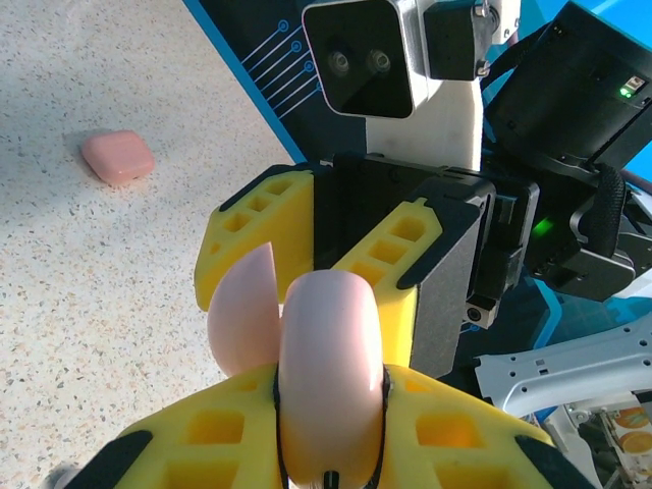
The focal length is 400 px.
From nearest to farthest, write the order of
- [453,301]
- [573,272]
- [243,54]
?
[453,301] < [573,272] < [243,54]

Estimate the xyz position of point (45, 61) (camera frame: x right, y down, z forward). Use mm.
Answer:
(-245, -159, 342)

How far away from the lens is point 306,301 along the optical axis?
0.076 m

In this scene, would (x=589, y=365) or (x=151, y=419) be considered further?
(x=589, y=365)

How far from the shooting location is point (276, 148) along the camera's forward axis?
0.628 metres

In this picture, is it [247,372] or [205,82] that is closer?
[247,372]

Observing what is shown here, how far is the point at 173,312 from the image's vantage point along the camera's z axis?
337 millimetres

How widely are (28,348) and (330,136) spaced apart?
21.68 inches

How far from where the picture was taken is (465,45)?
5.06 inches

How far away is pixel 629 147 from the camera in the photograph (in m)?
0.189

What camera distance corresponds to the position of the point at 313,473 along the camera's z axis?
7.0 centimetres

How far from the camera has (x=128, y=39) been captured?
447 millimetres

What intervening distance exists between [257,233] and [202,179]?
0.332 meters

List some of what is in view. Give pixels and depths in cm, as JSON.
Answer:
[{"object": "open pink plastic charging case", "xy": [329, 347], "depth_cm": 7.0}]

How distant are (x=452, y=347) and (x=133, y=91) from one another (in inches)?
16.71

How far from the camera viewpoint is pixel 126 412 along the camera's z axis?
0.270m

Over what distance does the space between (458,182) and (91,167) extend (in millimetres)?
317

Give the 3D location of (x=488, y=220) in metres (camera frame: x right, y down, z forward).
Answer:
(0.058, -0.008, 0.141)
